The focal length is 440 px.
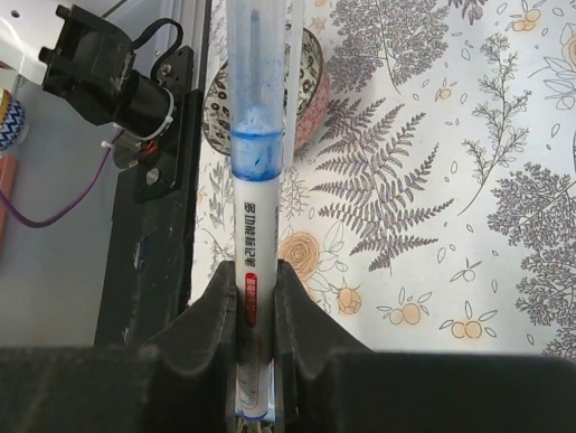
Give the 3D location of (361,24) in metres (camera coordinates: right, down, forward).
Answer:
(0.064, -0.167, 0.384)

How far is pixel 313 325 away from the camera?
0.091 meters

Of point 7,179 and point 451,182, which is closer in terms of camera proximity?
point 451,182

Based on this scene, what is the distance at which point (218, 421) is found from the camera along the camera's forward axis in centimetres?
7.3

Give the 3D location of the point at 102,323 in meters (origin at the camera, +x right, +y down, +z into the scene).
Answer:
(-0.194, 0.112, 0.448)

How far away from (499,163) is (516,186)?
0.061ft

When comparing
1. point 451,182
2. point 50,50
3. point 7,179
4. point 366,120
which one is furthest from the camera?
point 7,179

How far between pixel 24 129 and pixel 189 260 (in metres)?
0.543

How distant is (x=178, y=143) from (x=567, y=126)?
35.0 centimetres

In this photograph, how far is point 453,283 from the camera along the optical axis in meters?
0.270

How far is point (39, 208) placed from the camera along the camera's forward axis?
2.064 feet

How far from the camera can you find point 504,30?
0.307 m

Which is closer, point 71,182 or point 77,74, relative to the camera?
point 77,74

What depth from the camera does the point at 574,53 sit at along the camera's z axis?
0.905ft

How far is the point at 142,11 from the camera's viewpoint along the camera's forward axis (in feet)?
2.142

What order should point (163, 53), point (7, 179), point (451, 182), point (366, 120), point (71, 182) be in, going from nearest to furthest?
point (451, 182) → point (366, 120) → point (163, 53) → point (71, 182) → point (7, 179)

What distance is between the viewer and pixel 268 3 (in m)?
0.081

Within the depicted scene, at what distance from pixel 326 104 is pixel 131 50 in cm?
21.8

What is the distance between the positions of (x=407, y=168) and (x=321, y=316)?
0.775ft

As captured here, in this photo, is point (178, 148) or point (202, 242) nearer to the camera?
point (202, 242)

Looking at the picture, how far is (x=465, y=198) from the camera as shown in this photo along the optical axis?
28.3 centimetres

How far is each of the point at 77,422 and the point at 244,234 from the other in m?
0.077

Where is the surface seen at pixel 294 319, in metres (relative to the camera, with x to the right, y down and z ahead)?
(0.001, 0.022, 0.094)
